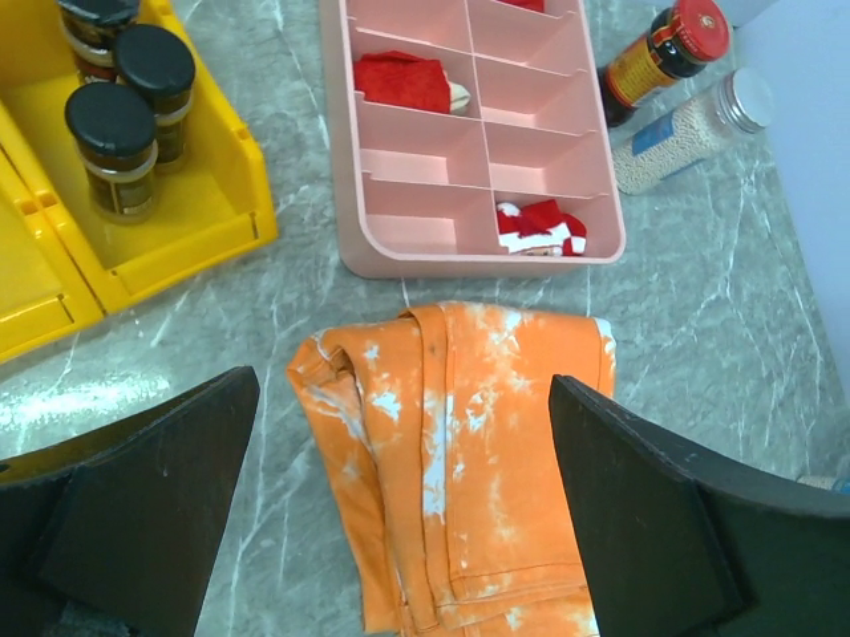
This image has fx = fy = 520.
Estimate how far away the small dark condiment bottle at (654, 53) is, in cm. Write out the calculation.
Physical size ~ 5.4 cm
Edges: (642, 35), (675, 83)
Size in the image = sqrt((675 - 642)**2 + (83 - 35)**2) = 58 px
Distance from the camera = focal length * physical size / size in the image = 520 * 5.4 / 58 = 48.4 cm
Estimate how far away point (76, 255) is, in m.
0.28
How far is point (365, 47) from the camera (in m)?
0.40
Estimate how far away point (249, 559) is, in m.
0.35
